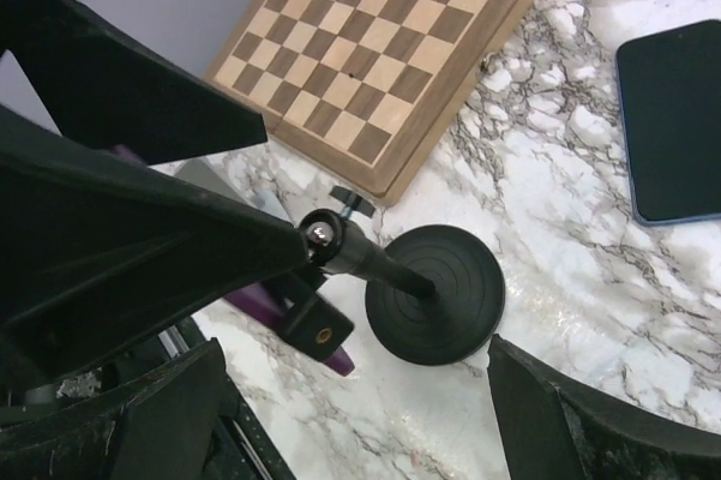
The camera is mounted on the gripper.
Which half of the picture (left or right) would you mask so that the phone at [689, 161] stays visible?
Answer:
Left
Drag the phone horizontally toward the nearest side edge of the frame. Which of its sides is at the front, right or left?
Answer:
Right
